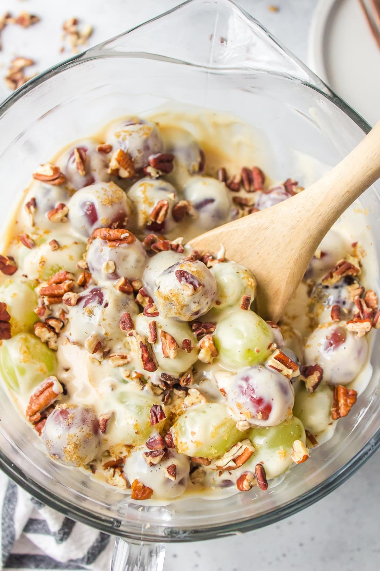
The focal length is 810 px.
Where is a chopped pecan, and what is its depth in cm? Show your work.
Position in the image: (44, 397)
Edge pixels: (28, 418), (57, 379)
Size in pixels = sqrt((57 - 28)^2 + (418 - 379)^2) = 49 px
True size ≈ 1.8 cm
Distance from the camera = focal length * true size / size in pixels = 810 * 1.8 / 49 = 29.8 cm
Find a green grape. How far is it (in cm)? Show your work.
Position in the image: (205, 431)
Edge pixels: (173, 436), (235, 426)
Size in pixels = sqrt((235 - 173)^2 + (436 - 426)^2) = 63 px
True size ≈ 2.2 cm
Distance from the camera = focal length * true size / size in pixels = 810 * 2.2 / 63 = 28.3 cm
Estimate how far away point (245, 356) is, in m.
0.28
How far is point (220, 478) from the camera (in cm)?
30.2
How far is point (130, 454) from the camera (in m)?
0.30
